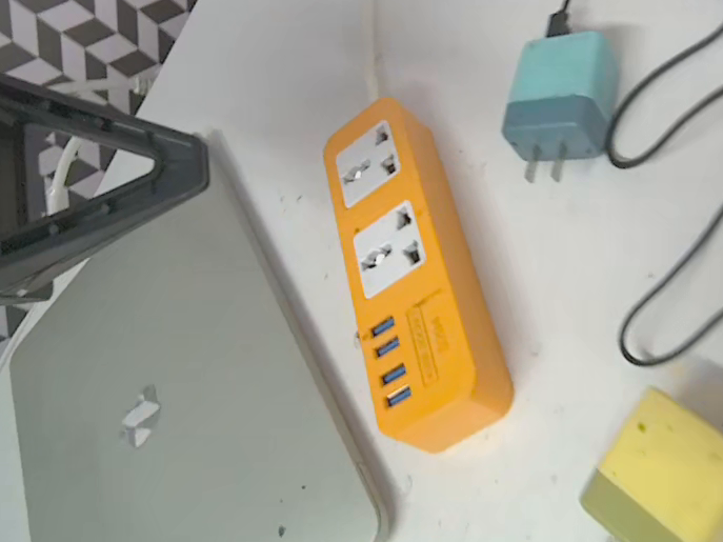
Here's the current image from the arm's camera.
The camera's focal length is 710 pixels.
Q: whats closer to the camera the spot at <238, 378> or the spot at <444, 507>
A: spot at <444, 507>
Q: The spot at <243, 121> is how far from the camera? In millimeters, please. Just the number.
A: 458
Q: Could you estimate how far the spot at <541, 464> is from the camera? In millimeters, please. Just the number.
A: 266
Q: What's the z-distance of the spot at <220, 317> from the camera? In millimeters, please. Just the number.
A: 389
Q: Does the spot at <357, 34> or the spot at <398, 176> sit farther from the camera?
A: spot at <357, 34>
Q: Estimate the distance that separates the spot at <238, 378> and the spot at <398, 176>. In millimeters, please. Just the number.
A: 127
